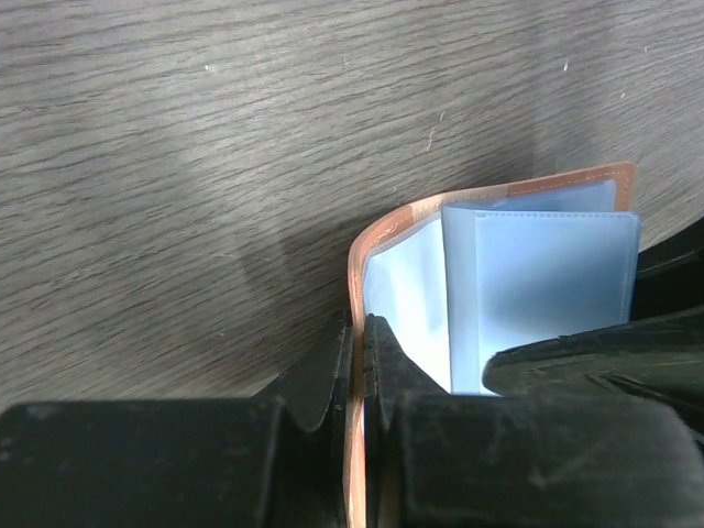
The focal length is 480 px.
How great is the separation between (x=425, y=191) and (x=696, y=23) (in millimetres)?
193

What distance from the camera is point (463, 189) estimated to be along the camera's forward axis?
0.181 metres

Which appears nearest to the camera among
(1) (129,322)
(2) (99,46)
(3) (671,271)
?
(2) (99,46)

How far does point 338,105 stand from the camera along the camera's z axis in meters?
0.143

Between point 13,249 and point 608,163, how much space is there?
0.800 ft

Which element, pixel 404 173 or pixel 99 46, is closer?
pixel 99 46

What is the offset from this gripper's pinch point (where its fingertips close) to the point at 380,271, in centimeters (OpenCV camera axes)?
(0.9, -1.6, 1.5)

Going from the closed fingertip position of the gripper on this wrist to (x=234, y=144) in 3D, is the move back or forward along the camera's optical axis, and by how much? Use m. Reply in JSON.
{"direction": "back", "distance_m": 0.019}

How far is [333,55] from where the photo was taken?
138 millimetres

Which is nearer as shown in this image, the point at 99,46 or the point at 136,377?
the point at 99,46

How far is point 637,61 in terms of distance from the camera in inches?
8.68

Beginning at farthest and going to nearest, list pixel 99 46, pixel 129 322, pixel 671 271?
pixel 671 271
pixel 129 322
pixel 99 46

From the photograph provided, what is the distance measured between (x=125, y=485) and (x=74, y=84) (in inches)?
4.12

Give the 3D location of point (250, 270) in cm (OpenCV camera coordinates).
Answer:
(-3.1, 0.2, 14.4)

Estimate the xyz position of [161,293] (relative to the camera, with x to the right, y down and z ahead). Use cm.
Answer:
(-5.2, 0.8, 13.2)

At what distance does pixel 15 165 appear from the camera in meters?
0.105

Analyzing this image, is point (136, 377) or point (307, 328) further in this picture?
point (307, 328)

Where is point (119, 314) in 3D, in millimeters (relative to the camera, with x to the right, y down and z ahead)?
(-62, 13, 127)

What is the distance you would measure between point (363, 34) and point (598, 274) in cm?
10.7

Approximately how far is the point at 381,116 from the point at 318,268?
0.054m

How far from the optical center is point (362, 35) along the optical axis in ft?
0.462

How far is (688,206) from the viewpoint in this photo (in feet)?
0.978

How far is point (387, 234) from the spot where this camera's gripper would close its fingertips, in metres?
0.035

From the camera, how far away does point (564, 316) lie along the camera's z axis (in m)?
0.164

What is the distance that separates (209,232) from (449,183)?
9.1cm

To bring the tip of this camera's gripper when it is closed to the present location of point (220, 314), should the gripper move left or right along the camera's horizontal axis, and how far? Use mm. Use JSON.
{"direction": "left", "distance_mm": 40}

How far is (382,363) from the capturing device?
10.0cm
